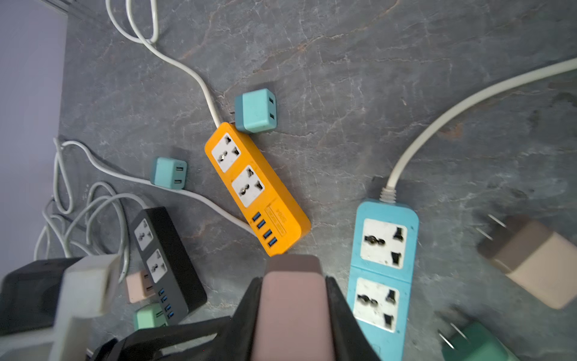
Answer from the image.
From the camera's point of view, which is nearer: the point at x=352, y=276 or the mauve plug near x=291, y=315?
It looks like the mauve plug near x=291, y=315 is nearer.

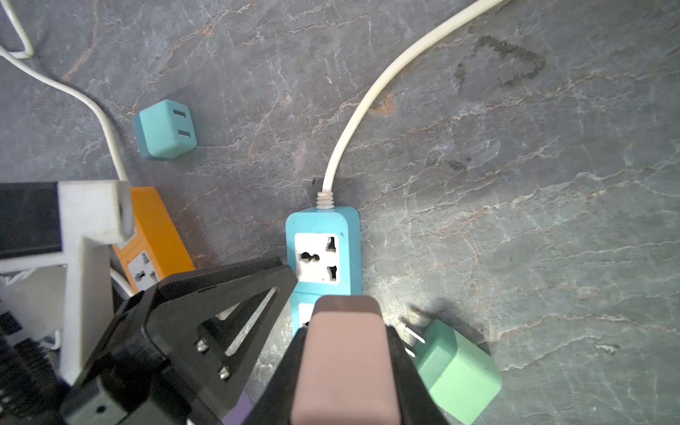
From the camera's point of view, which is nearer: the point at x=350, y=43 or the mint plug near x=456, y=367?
It looks like the mint plug near x=456, y=367 is nearer.

